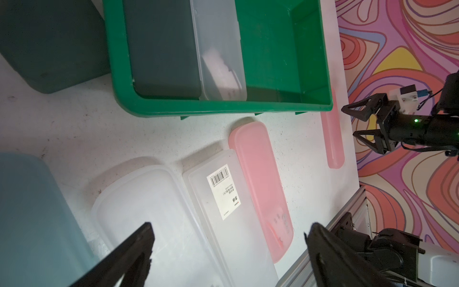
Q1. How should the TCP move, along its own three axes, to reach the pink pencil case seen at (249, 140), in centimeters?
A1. right: 2.9 centimetres, down: 2.2 centimetres, forward: 15.4 centimetres

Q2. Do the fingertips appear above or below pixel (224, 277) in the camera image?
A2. above

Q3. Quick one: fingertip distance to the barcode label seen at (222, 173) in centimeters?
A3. ~10.3 centimetres

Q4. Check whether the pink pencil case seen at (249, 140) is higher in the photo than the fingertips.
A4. yes

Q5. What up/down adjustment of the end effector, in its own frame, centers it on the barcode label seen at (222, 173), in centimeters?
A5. down: 3.5 centimetres

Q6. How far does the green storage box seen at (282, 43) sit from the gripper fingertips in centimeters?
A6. ~36.4 centimetres

